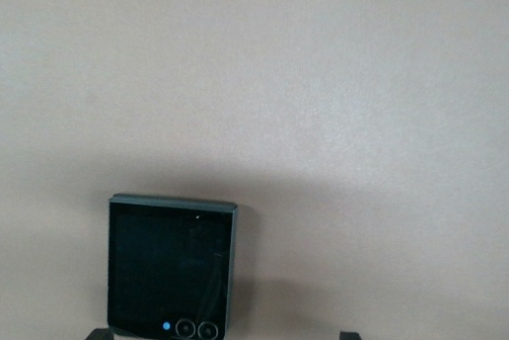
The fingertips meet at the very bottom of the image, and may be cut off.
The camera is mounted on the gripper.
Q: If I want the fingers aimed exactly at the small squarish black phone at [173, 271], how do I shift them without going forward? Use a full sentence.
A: The move is 3.6 cm to the left and 1.2 cm up.
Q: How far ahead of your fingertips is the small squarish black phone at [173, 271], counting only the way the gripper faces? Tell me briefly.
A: Estimated 5.8 cm.
